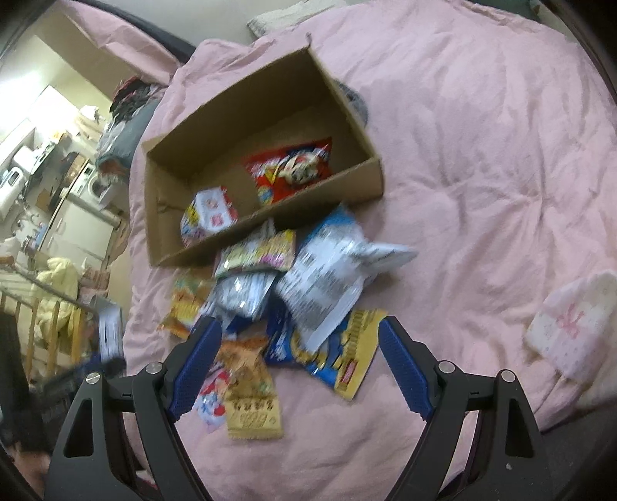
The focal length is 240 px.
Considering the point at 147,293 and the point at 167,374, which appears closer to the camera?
the point at 167,374

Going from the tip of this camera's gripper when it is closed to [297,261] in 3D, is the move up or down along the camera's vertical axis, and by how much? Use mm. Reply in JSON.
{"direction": "up", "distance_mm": 33}

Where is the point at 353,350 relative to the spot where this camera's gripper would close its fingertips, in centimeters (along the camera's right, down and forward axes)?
(4.3, 3.9, 4.8)

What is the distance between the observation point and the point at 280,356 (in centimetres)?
19.4

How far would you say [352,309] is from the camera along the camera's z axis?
0.202 meters

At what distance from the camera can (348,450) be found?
0.140 m

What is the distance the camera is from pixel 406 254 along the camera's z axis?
0.166 m

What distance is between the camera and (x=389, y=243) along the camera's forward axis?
0.705 ft

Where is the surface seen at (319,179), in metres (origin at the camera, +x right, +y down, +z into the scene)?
(0.023, -0.085, 0.249)

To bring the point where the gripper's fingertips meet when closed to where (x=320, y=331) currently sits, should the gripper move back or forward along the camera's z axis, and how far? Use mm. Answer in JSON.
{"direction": "forward", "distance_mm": 44}

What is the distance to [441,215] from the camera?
19.9 centimetres

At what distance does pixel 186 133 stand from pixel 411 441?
42.8 centimetres

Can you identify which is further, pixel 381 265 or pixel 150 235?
pixel 150 235

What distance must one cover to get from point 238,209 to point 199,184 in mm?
105

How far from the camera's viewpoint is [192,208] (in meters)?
0.280

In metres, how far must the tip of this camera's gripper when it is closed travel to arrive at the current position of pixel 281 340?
0.084

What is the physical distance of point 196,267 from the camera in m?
0.280

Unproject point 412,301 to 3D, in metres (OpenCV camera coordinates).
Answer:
(0.093, 0.037, 0.178)

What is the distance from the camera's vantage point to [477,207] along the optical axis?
17.4 cm

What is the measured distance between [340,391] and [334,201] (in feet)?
0.559

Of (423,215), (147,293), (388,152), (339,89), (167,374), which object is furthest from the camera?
(147,293)

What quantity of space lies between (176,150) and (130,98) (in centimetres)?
84.3

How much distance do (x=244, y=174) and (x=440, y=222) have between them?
26.5 centimetres

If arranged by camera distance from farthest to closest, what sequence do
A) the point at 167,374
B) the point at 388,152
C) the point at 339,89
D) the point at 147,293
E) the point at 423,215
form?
1. the point at 147,293
2. the point at 388,152
3. the point at 423,215
4. the point at 339,89
5. the point at 167,374

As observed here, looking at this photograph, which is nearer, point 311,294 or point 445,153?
point 311,294

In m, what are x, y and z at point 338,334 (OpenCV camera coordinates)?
(0.032, 0.064, 0.185)

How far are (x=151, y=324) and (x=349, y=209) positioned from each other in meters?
0.353
